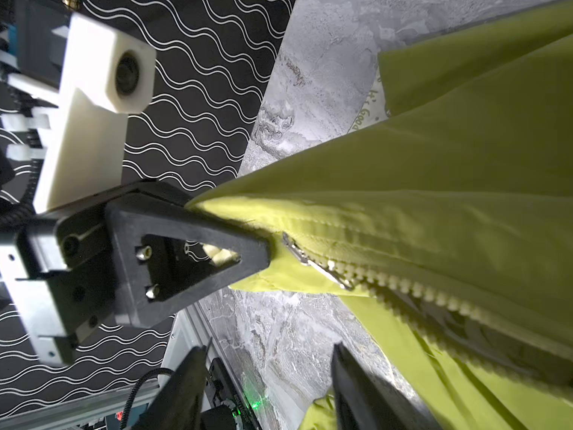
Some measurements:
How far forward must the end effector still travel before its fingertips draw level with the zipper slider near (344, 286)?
The zipper slider near (344, 286) is 1.3 centimetres ahead.
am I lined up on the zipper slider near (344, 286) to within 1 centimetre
No
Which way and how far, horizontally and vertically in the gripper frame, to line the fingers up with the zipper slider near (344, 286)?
It's 3.0 centimetres to the right and 2.2 centimetres up in the gripper's frame.
